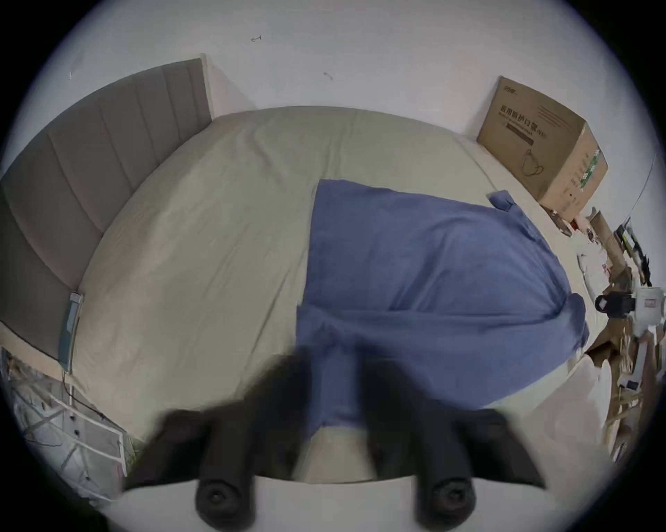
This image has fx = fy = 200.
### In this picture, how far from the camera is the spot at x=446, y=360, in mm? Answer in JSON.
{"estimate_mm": 175}

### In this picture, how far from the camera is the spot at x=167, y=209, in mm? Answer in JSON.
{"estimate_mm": 289}

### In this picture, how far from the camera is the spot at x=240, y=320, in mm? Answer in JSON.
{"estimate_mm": 196}

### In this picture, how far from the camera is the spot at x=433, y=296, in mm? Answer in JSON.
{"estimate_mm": 228}

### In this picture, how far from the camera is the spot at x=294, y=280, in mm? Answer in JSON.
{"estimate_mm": 229}

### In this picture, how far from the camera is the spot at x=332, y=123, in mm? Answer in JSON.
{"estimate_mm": 563}

